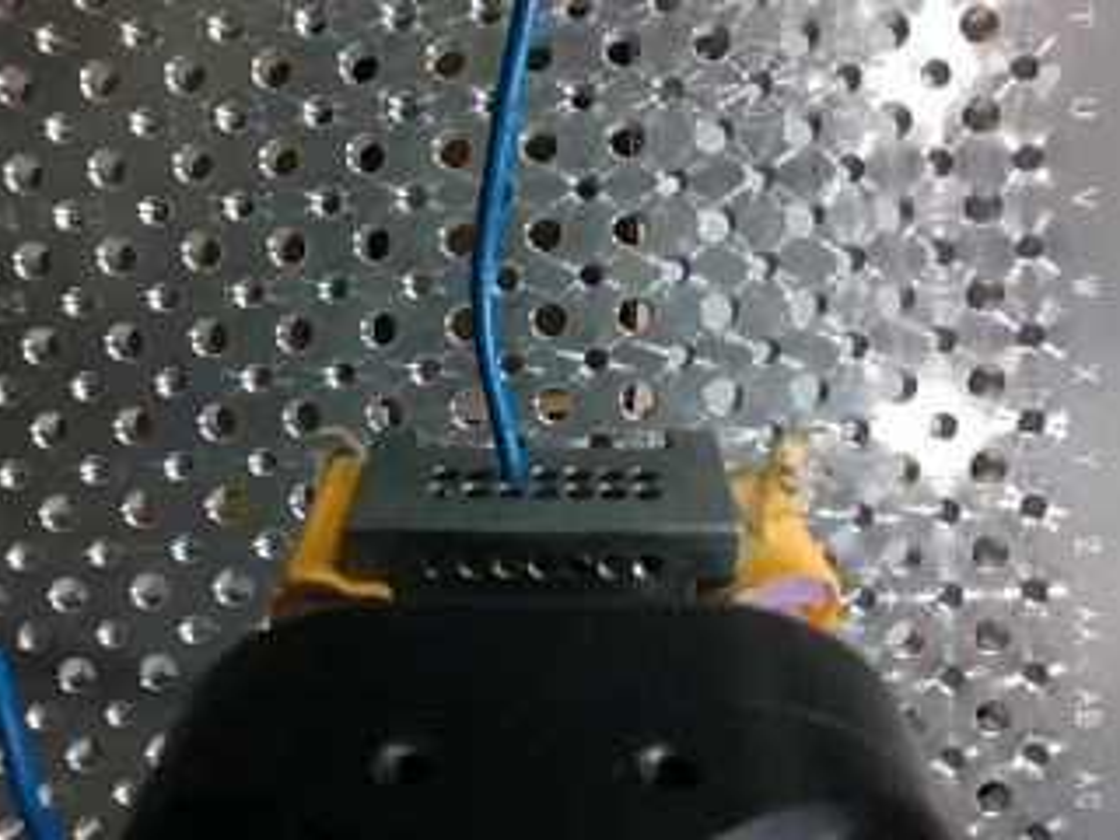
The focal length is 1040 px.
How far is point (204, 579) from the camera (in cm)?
25.4
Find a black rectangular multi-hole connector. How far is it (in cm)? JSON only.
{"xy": [617, 519], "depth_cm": 11.1}
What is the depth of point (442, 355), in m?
0.25
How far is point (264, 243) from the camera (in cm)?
24.6
